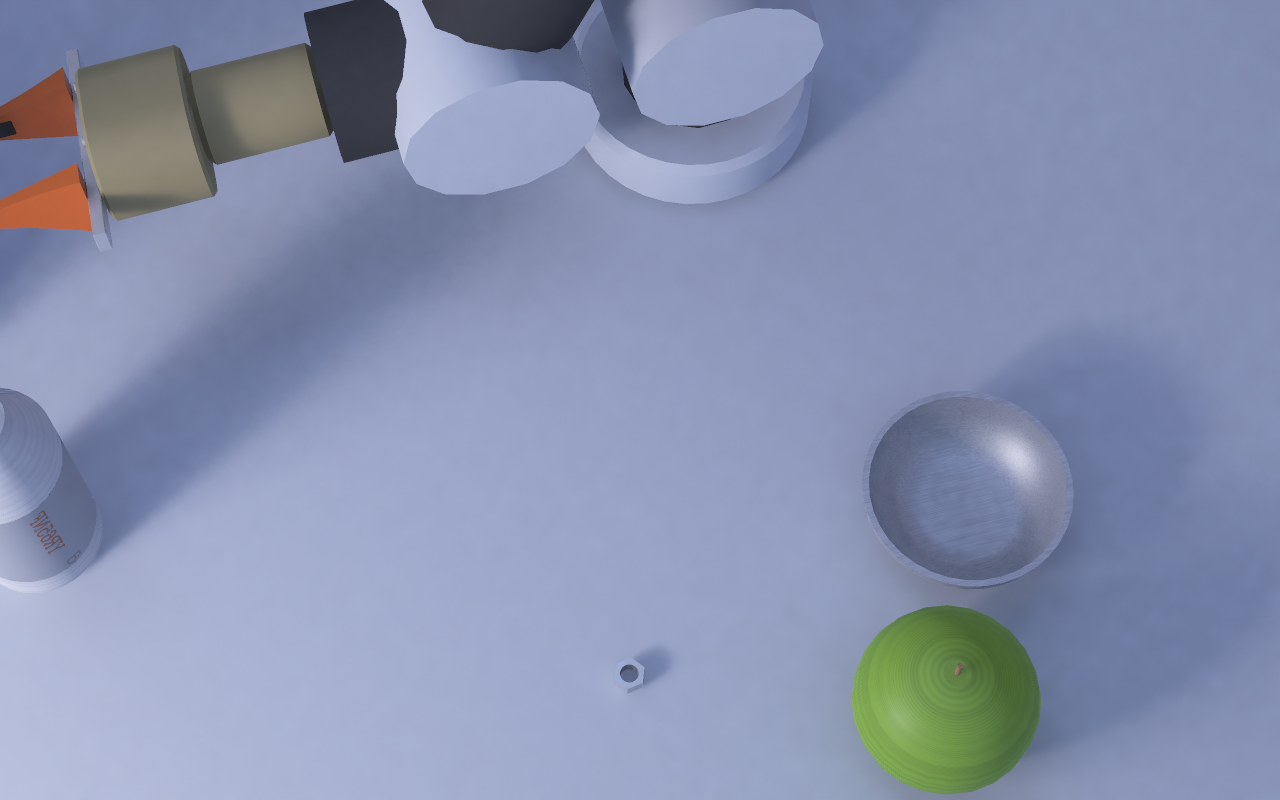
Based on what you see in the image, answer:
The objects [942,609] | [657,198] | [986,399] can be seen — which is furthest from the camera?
[657,198]

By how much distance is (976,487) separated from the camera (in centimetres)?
107.7

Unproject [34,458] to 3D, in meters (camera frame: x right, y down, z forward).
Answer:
(-0.253, 0.024, 0.969)

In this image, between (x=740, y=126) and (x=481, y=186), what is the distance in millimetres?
137

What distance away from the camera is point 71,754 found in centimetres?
102.6

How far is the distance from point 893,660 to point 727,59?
0.916ft

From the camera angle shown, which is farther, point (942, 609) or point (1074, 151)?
point (1074, 151)

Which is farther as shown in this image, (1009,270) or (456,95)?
(1009,270)

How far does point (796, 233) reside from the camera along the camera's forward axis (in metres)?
1.137

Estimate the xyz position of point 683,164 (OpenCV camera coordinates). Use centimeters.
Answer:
(2.1, -11.3, 111.2)

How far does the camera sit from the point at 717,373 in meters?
1.105

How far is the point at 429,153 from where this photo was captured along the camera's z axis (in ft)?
3.371

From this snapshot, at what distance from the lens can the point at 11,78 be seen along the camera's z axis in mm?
1171

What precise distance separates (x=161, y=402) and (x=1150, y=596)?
18.49 inches

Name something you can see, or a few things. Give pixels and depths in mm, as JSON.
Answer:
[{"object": "nut", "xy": [629, 685], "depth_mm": 1034}]

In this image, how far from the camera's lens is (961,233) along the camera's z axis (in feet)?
3.732

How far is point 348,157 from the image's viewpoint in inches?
41.15

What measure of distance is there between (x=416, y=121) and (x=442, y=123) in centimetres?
1.1
